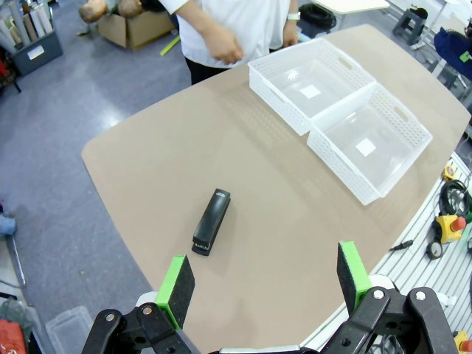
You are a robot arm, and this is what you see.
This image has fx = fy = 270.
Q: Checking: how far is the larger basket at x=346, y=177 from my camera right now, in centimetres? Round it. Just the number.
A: 53
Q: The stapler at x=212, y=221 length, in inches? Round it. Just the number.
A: 5
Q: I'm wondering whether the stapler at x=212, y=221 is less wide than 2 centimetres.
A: No
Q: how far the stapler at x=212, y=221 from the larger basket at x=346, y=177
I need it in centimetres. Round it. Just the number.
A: 29
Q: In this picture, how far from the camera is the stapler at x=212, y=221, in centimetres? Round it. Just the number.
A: 45
